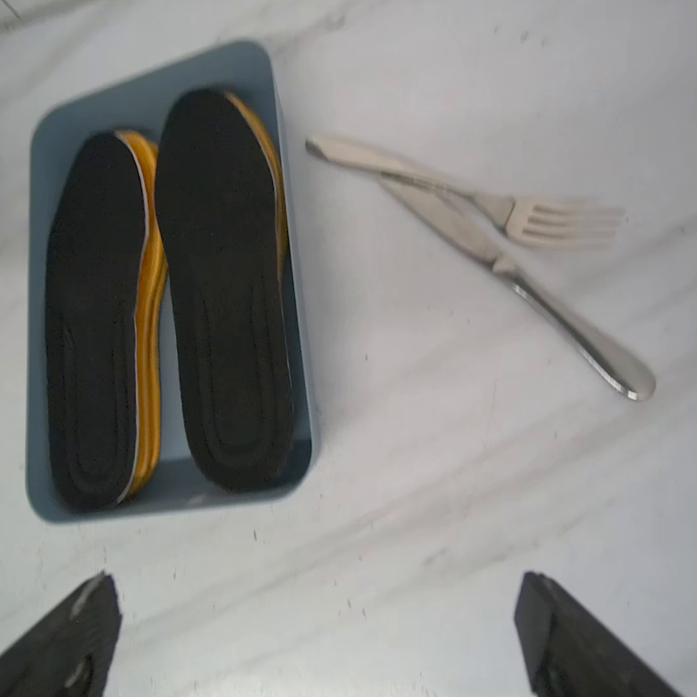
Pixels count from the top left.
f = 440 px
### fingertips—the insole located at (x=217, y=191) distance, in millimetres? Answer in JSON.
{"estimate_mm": 244}

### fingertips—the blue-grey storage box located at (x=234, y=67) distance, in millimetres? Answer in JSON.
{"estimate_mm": 317}

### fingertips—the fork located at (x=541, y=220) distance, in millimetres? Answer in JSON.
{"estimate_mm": 236}

